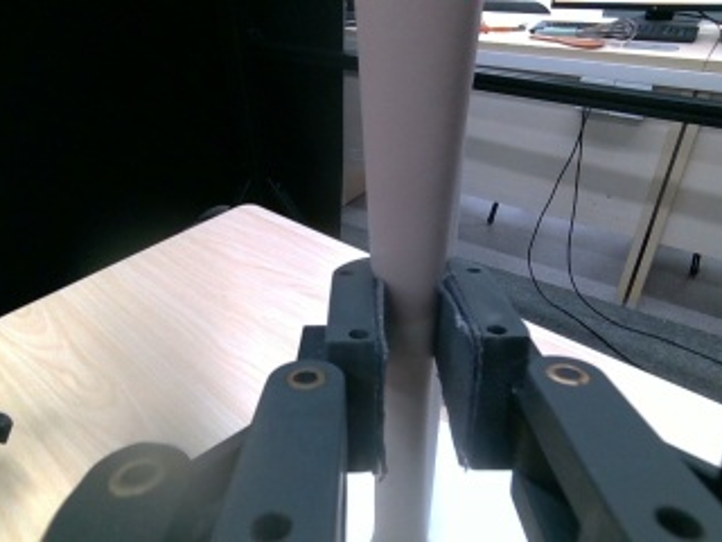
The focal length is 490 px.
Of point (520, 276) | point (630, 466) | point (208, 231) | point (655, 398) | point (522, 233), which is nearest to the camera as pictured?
point (630, 466)

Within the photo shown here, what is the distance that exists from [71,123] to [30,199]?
0.218m

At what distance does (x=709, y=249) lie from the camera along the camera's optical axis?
1.452 m

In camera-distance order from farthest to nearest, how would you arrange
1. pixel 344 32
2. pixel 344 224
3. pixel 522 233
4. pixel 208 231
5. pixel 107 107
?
pixel 344 224
pixel 522 233
pixel 344 32
pixel 107 107
pixel 208 231

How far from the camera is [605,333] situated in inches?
63.23

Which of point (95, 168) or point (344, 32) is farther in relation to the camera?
point (344, 32)

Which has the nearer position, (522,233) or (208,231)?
(208,231)

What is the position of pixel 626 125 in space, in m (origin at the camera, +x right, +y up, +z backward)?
(0.763, 0.419, -1.400)

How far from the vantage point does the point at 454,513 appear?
366mm

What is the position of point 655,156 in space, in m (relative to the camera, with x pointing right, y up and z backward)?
(0.846, 0.328, -1.397)

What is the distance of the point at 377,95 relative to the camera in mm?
75

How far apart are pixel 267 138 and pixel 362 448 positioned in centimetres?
178.1

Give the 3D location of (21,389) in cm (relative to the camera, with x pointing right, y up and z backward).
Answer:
(-34.0, -11.9, -48.9)

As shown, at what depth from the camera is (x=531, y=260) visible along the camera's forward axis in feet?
6.314

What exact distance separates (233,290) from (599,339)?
135.8 cm

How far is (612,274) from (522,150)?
2.029 ft

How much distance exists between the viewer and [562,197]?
1.622 m

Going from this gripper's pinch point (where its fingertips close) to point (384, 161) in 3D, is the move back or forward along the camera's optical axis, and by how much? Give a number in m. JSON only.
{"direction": "back", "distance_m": 0.031}

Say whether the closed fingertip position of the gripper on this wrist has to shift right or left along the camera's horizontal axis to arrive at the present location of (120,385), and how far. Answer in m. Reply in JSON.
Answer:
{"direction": "left", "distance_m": 0.248}

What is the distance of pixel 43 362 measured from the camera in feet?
1.708

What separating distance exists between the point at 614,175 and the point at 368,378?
164.0 centimetres

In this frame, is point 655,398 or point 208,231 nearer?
point 655,398

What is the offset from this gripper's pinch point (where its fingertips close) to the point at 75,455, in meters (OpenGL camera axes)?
(-0.255, -0.152, -0.308)

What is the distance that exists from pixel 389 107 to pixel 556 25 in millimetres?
1844

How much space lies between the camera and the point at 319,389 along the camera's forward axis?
6.9 centimetres

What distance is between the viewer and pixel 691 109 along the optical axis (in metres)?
0.911

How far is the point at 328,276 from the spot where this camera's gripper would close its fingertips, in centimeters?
51.8
